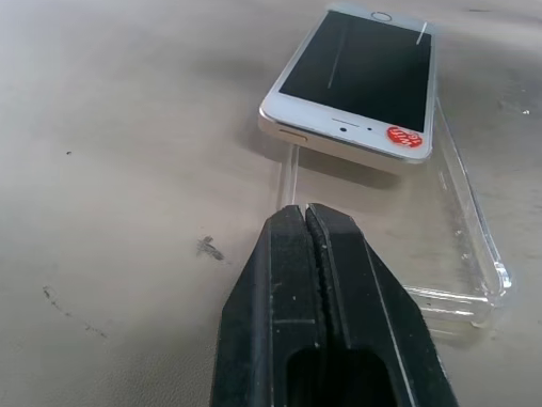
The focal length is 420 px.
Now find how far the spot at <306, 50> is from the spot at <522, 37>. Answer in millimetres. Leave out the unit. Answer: 169
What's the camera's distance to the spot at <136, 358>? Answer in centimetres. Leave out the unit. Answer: 8.4
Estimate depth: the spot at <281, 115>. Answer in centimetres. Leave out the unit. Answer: 13.1
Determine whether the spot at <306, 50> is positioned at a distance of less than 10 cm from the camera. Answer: no
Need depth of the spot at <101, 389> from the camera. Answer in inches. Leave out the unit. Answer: 3.1
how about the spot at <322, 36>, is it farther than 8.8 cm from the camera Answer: yes
